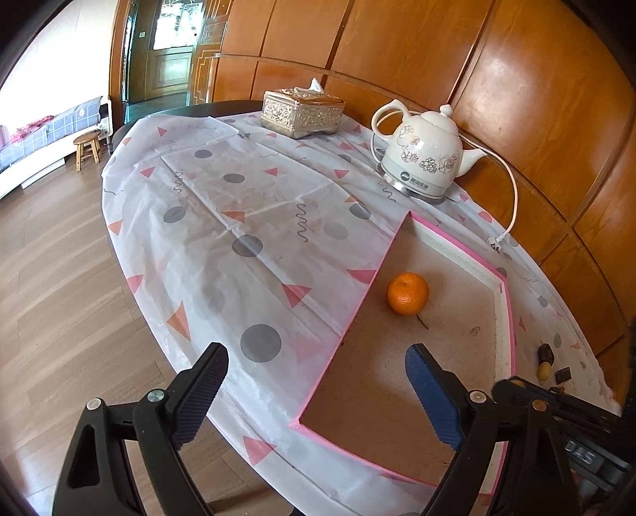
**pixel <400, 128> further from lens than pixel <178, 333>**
yes

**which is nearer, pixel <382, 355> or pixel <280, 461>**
pixel <280, 461>

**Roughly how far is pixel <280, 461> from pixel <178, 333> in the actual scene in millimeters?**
132

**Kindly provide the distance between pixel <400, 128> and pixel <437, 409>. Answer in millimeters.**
465

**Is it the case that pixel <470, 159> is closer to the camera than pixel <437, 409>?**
no

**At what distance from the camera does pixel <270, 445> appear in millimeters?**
146

